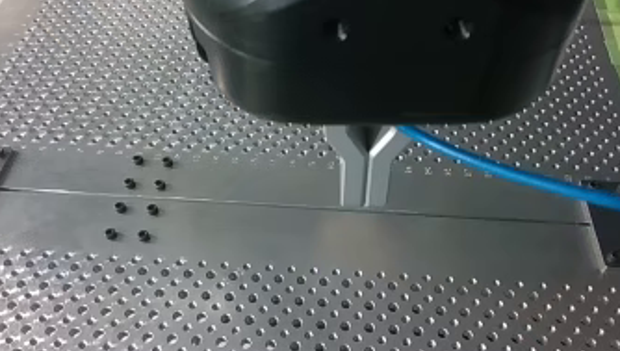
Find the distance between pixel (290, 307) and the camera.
It's about 47.8cm away.
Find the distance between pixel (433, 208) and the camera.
It's about 54.2cm away.
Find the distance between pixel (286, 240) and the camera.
It's about 51.9cm away.
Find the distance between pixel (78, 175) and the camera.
It's about 56.8cm away.
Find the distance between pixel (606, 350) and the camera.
It's about 45.3cm away.
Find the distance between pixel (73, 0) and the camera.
It's about 75.9cm away.
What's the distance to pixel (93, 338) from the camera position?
Roughly 46.0cm from the viewpoint.
